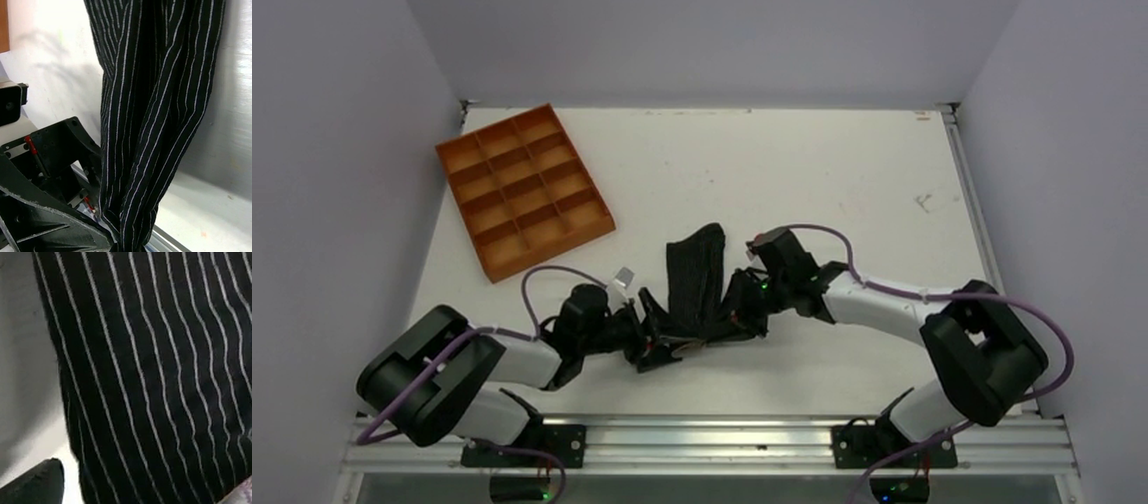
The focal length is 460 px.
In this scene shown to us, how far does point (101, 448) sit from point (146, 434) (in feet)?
0.040

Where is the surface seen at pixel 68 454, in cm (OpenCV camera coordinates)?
(-2.2, 3.0, 18.8)

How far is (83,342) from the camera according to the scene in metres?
0.111

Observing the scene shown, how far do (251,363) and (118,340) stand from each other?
0.134 feet

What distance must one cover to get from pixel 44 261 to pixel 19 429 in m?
0.064

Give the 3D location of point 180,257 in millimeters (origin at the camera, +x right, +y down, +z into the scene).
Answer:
(13, -29, 113)

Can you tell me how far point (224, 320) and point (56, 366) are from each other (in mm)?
61

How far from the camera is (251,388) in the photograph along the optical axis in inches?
5.08

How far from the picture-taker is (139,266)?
108 mm

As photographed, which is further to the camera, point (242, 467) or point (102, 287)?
point (242, 467)

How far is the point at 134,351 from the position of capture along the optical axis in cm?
11.2

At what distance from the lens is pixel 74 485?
209 millimetres

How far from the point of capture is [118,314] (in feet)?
0.357

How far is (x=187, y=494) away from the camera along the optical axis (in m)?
0.129

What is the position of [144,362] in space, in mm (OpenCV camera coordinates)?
(5, -4, 114)

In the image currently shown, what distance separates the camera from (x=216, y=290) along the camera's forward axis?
0.391 ft

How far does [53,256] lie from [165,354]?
0.035 m

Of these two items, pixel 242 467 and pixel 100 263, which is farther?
pixel 242 467

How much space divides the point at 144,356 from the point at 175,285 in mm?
19

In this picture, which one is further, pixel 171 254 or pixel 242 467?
pixel 242 467

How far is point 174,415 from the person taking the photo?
0.396 ft
